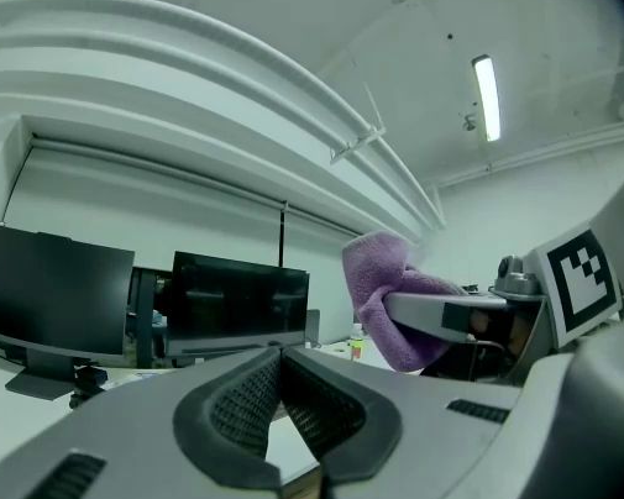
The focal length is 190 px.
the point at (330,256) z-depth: 1.84 meters.
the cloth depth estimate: 0.19 meters.
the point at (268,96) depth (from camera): 0.81 meters.
